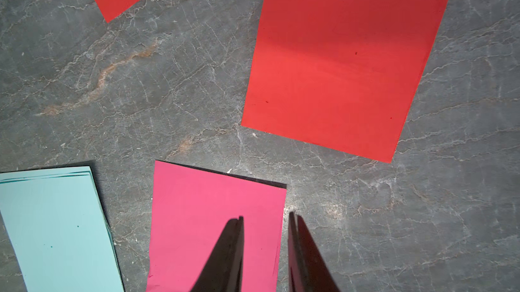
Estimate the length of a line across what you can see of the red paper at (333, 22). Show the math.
Actual size ≈ 15.7 cm
Opposite edges: (263, 4), (431, 47)
Size in pixels = √((431 − 263)² + (47 − 4)²) = 173 px
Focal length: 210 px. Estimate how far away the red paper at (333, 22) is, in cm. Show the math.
Depth = focal length × actual size ÷ size in pixels = 210 × 15.7 ÷ 173 = 19.1 cm
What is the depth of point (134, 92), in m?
0.233
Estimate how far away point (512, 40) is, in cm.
18.4
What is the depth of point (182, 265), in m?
0.255
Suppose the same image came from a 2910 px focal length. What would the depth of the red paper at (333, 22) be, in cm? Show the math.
Depth = focal length × actual size ÷ size in pixels = 2910 × 15.7 ÷ 173 = 264.1 cm
